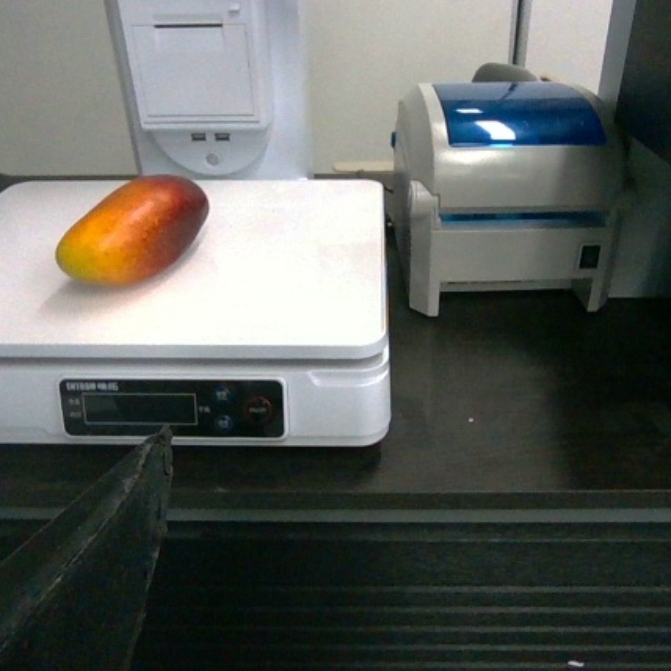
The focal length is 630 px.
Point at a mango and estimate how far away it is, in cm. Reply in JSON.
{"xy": [138, 231], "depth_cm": 40.0}
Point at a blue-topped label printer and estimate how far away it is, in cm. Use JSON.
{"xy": [507, 168], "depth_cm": 50.2}
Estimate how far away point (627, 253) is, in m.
0.530
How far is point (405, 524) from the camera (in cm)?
39.4
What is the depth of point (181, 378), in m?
0.369
